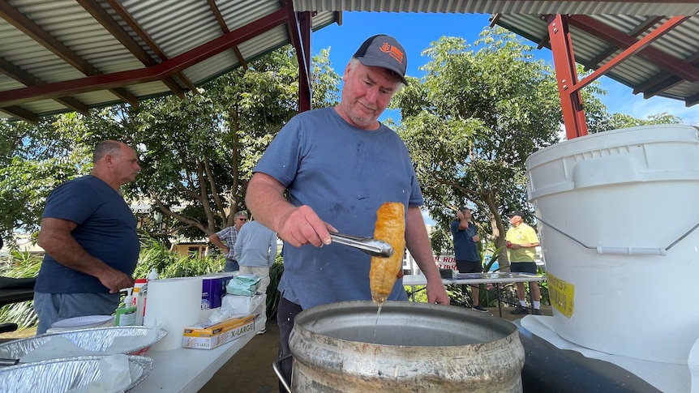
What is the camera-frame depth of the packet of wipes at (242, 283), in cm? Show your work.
Edges: (227, 283), (259, 286)
True span parallel to the image plane ≈ 18.4 cm
Span in the image = √((259 − 227)² + (286 − 283)²) = 32 px
Focal length ≈ 340 px
Distance = focal length × true span ÷ span in the image = 340 × 18.4 ÷ 32 = 195.5 cm
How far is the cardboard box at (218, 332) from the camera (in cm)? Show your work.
Edges: (182, 342), (254, 327)
True span parallel to the image plane ≈ 31.2 cm
Span in the image = √((254 − 182)² + (342 − 327)²) = 74 px
Distance = focal length × true span ÷ span in the image = 340 × 31.2 ÷ 74 = 143.4 cm
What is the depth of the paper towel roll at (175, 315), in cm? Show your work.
Edges: (173, 277), (173, 349)
True span parallel to the image plane ≈ 30.4 cm
Span in the image = 349 − 277 = 72 px
Distance = focal length × true span ÷ span in the image = 340 × 30.4 ÷ 72 = 143.6 cm
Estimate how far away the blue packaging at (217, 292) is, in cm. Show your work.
Edges: (218, 272), (218, 307)
True span parallel to the image plane ≈ 20.6 cm
Span in the image = 307 − 272 = 35 px
Distance = focal length × true span ÷ span in the image = 340 × 20.6 ÷ 35 = 200.1 cm
